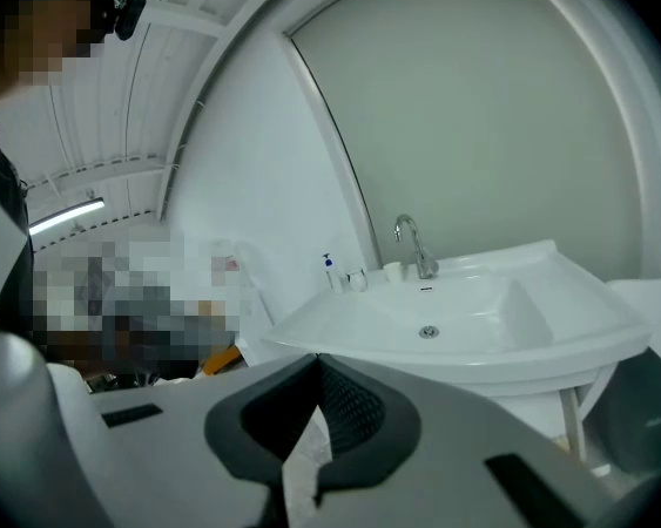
distance from the point at x=260, y=259 to the point at x=349, y=268 in metres? Use a full sentence. Answer: The point at x=260, y=259 and the point at x=349, y=268 sit about 0.742 m from each other.
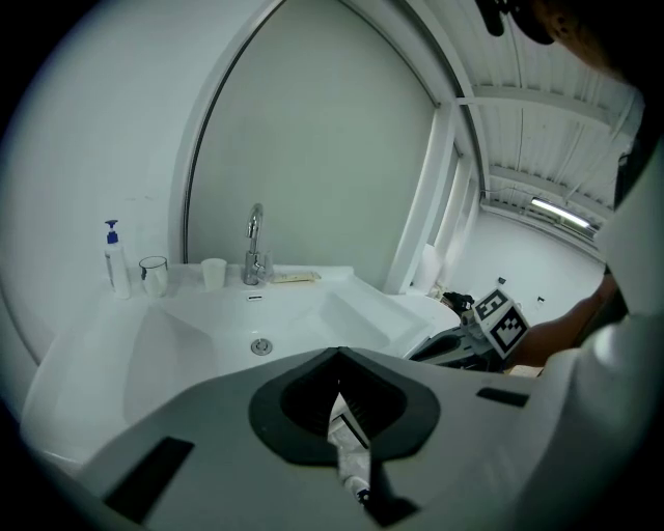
distance from the point at x=410, y=167 to the point at x=280, y=340 in metres? Use a full sentence. Answer: The point at x=410, y=167 and the point at x=280, y=340 sit about 1.520 m from each other.
